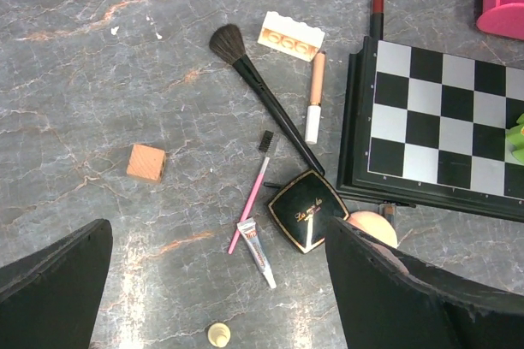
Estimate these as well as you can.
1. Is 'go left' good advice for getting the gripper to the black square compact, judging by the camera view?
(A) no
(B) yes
A
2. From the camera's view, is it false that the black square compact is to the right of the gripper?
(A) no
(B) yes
A
